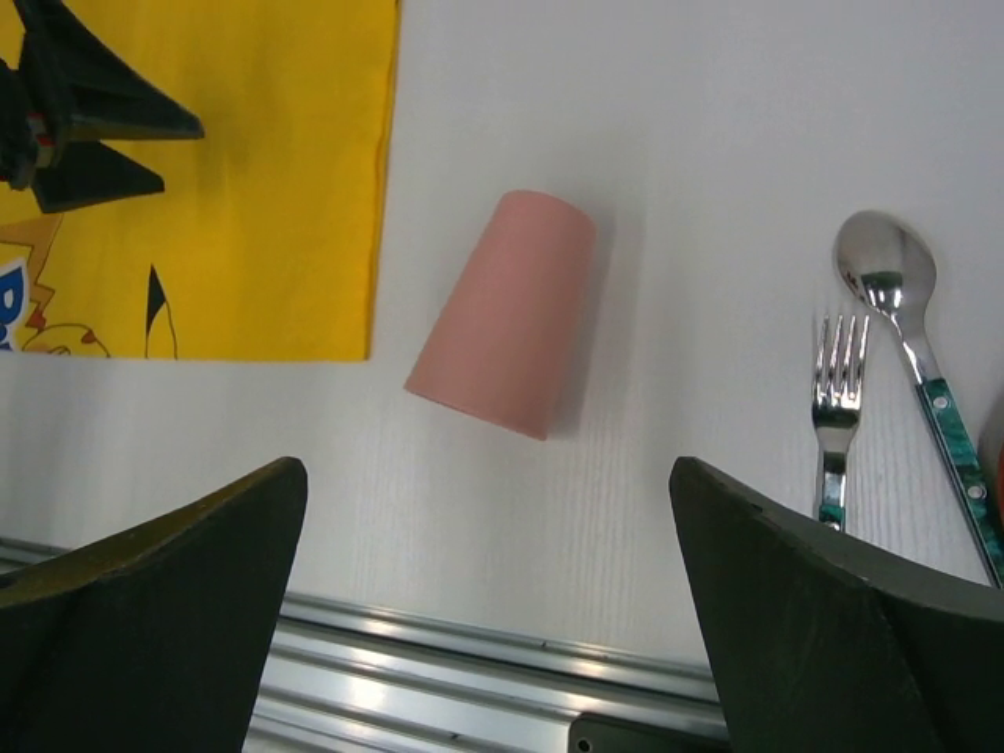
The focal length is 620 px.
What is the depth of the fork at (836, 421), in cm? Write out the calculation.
Real span ≈ 2.2 cm
Edge pixels: (814, 419), (857, 424)
Apparent span = √((857 − 814)² + (424 − 419)²) = 43 px
Depth = focal length × real span / apparent span = 620 × 2.2 / 43 = 31.7 cm
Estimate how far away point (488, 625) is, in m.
0.382
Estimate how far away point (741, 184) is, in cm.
35.2
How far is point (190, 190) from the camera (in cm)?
49.3
